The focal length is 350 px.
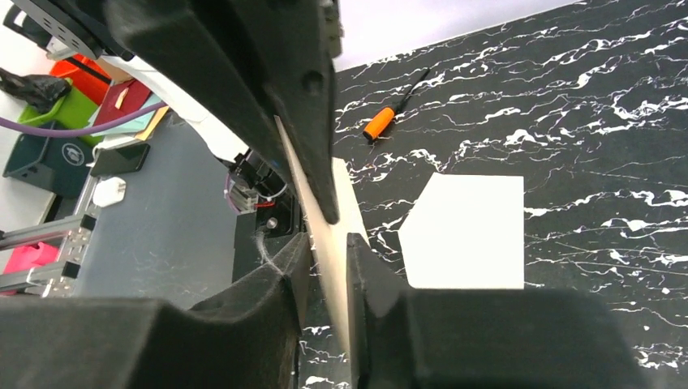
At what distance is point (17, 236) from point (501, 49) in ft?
3.658

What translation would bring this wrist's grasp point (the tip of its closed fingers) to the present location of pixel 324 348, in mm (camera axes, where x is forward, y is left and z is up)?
(331, 20, -189)

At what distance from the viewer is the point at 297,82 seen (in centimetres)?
12.1

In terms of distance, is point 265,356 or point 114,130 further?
point 114,130

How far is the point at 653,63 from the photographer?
51.5 centimetres

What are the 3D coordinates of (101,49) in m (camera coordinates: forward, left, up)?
(0.326, 0.228, 0.139)

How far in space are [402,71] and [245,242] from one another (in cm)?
43.2

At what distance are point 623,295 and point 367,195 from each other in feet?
1.150

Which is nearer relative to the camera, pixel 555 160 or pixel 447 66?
pixel 555 160

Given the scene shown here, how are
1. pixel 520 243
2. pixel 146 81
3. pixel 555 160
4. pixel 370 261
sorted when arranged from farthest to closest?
pixel 555 160 > pixel 520 243 > pixel 146 81 > pixel 370 261

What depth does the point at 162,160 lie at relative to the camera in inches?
31.36

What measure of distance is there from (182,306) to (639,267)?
65.4 centimetres

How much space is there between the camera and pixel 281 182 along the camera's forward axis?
1.966 feet

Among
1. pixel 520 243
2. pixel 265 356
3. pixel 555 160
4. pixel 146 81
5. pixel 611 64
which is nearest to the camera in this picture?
pixel 265 356

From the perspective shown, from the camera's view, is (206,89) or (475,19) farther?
(475,19)

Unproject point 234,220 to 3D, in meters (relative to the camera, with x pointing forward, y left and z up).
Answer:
(0.642, 0.202, -0.040)

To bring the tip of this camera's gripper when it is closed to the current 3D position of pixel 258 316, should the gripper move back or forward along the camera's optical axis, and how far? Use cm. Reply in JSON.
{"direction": "back", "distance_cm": 8.8}

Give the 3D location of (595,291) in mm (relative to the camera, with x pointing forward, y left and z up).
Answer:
(408, -295, -109)

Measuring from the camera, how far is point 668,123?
18.44 inches

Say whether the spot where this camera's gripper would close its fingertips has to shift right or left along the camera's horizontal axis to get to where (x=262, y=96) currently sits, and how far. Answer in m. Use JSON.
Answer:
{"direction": "left", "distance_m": 0.021}

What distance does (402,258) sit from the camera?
0.505 meters

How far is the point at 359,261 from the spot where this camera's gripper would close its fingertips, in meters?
0.046

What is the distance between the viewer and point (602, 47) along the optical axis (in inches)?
21.87

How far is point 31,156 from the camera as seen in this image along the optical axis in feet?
6.359

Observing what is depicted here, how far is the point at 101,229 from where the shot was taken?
75.7 centimetres

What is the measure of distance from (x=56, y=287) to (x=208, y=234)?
1.177 ft

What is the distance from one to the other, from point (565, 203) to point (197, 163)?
0.677 m
